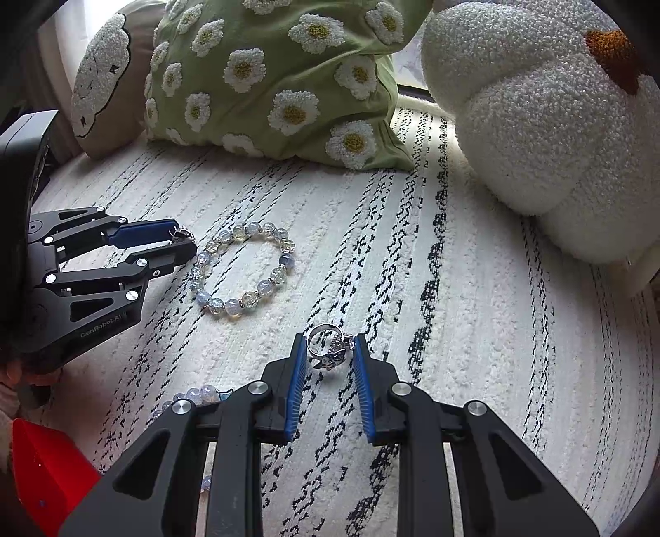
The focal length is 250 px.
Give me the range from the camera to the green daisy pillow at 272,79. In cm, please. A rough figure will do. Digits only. 17
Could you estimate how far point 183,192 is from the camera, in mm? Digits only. 217
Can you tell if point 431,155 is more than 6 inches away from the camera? yes
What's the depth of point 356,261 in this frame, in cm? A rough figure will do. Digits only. 17
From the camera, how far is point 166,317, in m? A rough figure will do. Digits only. 0.15
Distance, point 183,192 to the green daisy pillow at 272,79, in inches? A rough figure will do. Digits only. 5
